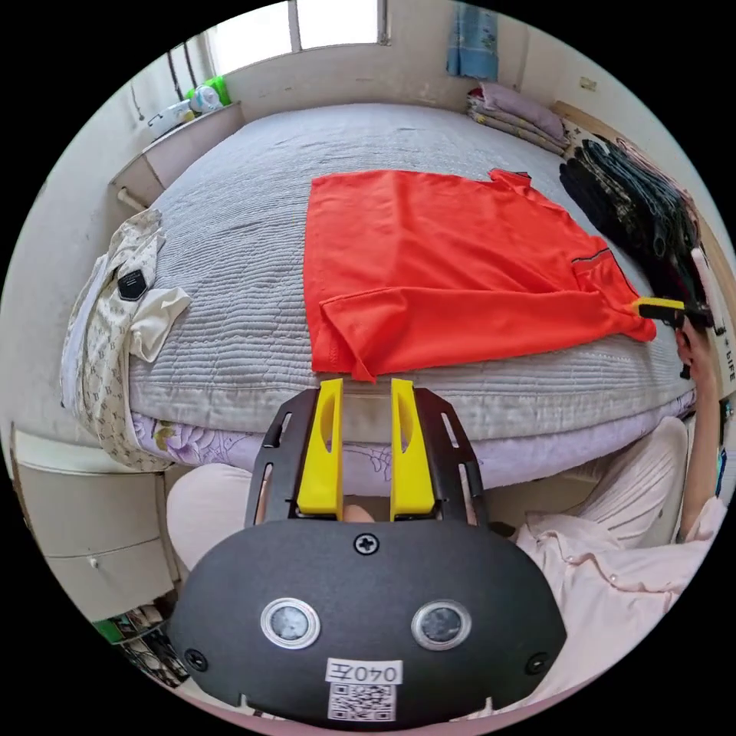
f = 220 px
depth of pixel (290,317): 21 cm
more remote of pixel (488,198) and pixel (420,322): pixel (488,198)
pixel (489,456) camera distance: 19 cm
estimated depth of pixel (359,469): 19 cm
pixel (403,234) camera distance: 24 cm
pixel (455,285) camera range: 22 cm
